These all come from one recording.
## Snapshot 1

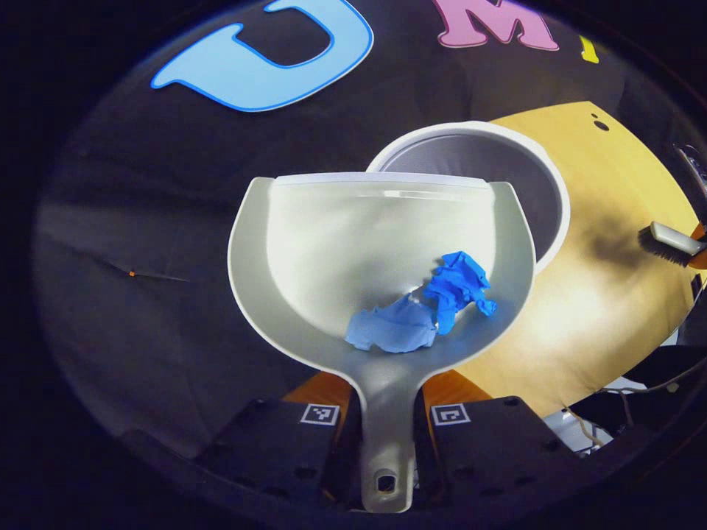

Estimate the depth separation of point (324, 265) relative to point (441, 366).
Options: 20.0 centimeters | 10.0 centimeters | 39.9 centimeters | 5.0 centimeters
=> 5.0 centimeters
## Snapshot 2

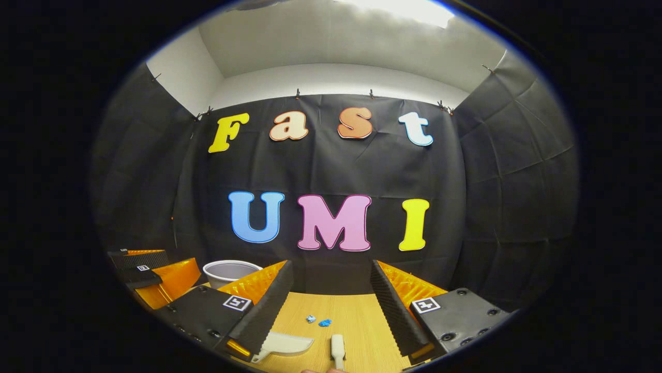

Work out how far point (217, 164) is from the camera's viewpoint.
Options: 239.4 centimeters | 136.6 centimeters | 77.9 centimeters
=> 77.9 centimeters
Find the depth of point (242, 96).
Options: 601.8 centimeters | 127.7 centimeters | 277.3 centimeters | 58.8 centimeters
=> 127.7 centimeters
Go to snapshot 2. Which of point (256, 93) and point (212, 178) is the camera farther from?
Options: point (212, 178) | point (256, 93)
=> point (256, 93)
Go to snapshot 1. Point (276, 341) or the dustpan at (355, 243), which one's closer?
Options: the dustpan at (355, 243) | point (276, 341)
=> point (276, 341)
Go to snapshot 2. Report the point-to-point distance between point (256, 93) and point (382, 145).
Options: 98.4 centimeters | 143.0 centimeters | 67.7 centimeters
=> 143.0 centimeters
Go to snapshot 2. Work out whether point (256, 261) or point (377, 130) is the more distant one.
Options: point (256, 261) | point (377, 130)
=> point (377, 130)
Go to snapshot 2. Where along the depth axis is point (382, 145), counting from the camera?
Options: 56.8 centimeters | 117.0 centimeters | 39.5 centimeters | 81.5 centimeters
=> 81.5 centimeters
